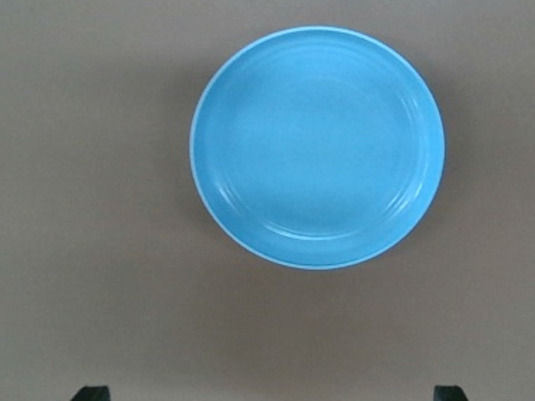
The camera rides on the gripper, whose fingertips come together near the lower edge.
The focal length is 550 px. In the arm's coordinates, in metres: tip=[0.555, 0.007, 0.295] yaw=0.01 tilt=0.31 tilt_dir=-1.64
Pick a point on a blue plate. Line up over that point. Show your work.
Blue plate: pixel (318, 136)
Going straight down, the gripper lands at: (302, 127)
Error right in the image ≈ 0.013 m
Error up in the image ≈ -0.007 m
Image right, in the arm's axes = (cos(yaw), sin(yaw)) = (cos(0.01), sin(0.01)) = (1.000, 0.010)
Image up, in the arm's axes = (-sin(yaw), cos(yaw)) = (-0.010, 1.000)
Move = error right * image right + error up * image up = 0.013 * (1.000, 0.010) + (-0.007) * (-0.010, 1.000) = (0.013, -0.007) m
Target = tip + move = (0.555, 0.007) + (0.013, -0.007) = (0.568, 0.000) m
Length of the move = sqrt(0.013^2 + (-0.007)^2) = 0.015 m
Lined up before the move (within 0.02 m)? 0.015 < 0.02, so yes
